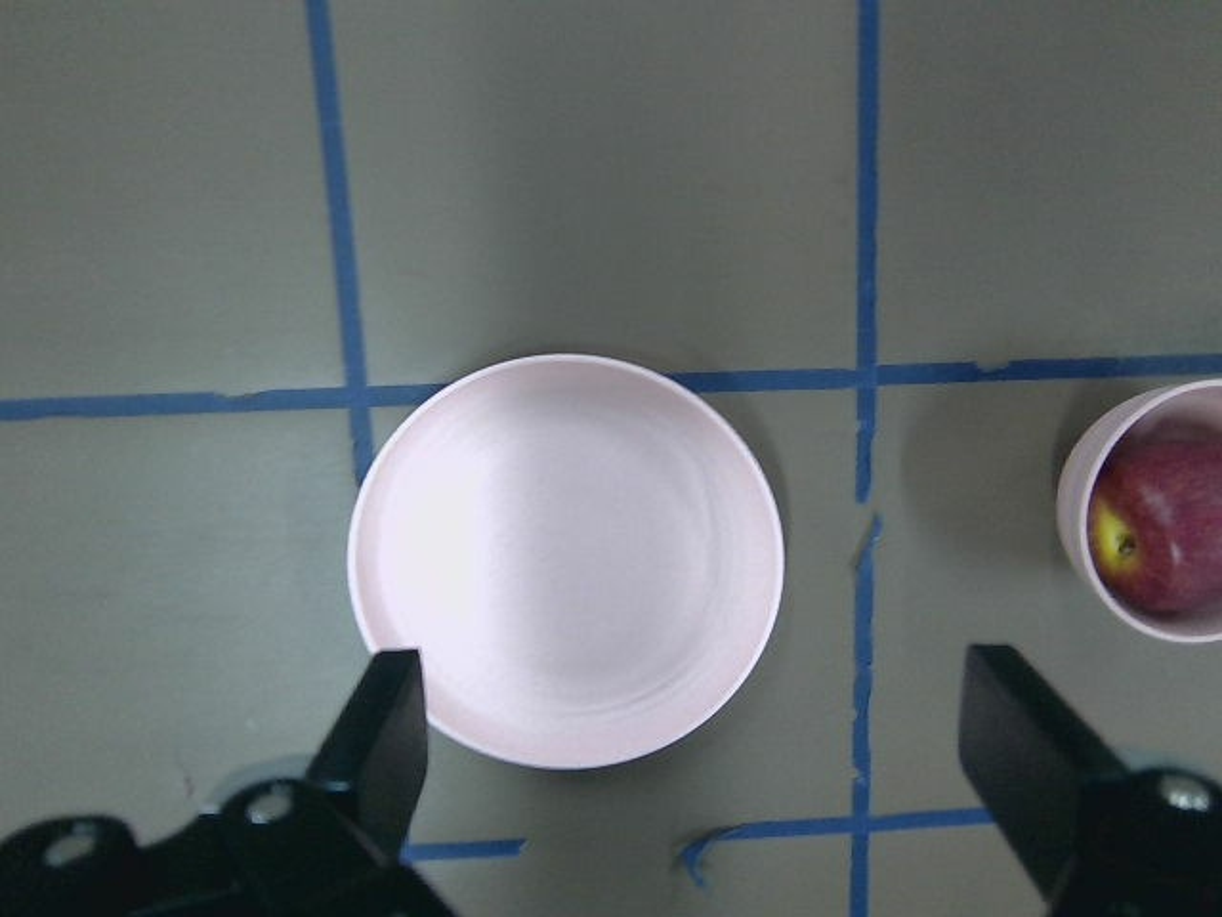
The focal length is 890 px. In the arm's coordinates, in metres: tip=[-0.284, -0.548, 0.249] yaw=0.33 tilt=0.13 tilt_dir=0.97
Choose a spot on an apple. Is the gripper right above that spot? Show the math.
Apple: at (1156, 497)
Going straight down, the gripper lands at: (605, 465)
Error right in the picture ≈ 0.236 m
Error up in the picture ≈ -0.012 m
Picture right, in the arm's axes = (cos(yaw), sin(yaw)) = (cos(0.33), sin(0.33)) = (0.946, 0.324)
Picture up, in the arm's axes = (-sin(yaw), cos(yaw)) = (-0.324, 0.946)
Move = error right · picture right + error up · picture up = 0.236 · (0.946, 0.324) + (-0.012) · (-0.324, 0.946) = (0.227, 0.065) m
Target = tip + move = (-0.284, -0.548) + (0.227, 0.065) = (-0.057, -0.483) m
Length of the move = √(0.227² + 0.065²) = 0.236 m
Lined up (within 0.02 m)? 0.236 ≥ 0.02, so no
